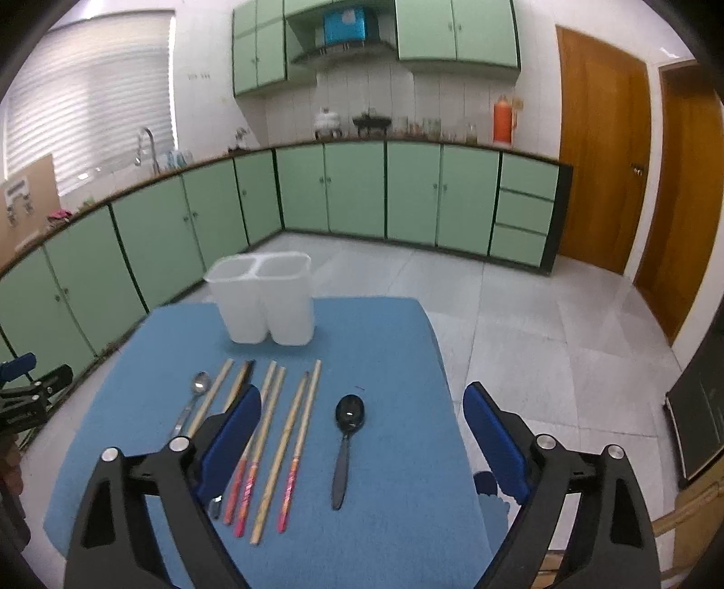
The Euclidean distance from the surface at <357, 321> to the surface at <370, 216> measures 1.6 m.
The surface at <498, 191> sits 1.4 m from the camera.
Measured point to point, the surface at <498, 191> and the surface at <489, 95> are 0.9 m apart.
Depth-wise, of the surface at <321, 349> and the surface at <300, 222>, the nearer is the surface at <321, 349>.
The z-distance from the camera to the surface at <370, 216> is 1.9 m.
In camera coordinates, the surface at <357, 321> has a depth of 0.5 m.
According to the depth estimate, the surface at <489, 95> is 1.5 m from the camera.
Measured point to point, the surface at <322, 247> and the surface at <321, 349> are 1.7 m apart.
